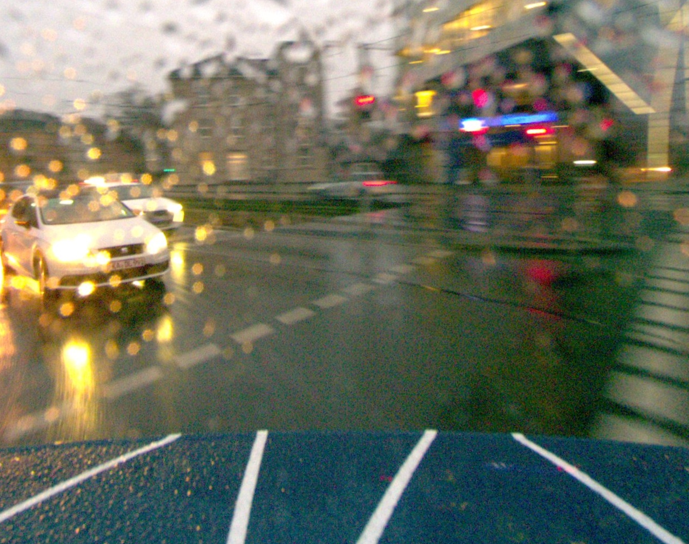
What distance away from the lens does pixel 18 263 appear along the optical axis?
6.89m

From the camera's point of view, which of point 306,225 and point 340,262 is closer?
point 340,262

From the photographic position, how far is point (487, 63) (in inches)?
1319

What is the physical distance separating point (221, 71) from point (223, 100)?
10.9ft

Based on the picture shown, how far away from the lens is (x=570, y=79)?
1473 inches

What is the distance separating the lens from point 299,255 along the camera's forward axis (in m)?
10.0

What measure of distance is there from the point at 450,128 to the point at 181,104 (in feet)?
93.9

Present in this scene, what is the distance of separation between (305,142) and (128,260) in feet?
160

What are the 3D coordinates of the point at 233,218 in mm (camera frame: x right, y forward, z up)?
(-3820, 16325, 1770)

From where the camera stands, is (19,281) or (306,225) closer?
(19,281)

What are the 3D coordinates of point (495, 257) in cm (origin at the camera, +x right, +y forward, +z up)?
(245, 908, 30)

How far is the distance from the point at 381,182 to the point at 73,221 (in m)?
17.4

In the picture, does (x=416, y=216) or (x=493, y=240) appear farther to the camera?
(x=416, y=216)

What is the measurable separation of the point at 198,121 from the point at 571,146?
35.3 m

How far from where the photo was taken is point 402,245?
10553 mm

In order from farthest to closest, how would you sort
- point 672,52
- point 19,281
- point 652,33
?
point 672,52
point 652,33
point 19,281

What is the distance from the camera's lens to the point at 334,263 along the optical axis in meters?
9.15

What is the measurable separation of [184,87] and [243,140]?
8688 mm

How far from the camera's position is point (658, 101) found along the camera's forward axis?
131ft

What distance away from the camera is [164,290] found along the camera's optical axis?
7.32 meters

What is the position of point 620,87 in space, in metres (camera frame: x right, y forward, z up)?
(16.80, 32.69, 11.64)

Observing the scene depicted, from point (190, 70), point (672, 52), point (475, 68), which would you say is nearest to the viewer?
point (475, 68)

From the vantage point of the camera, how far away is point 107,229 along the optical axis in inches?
245
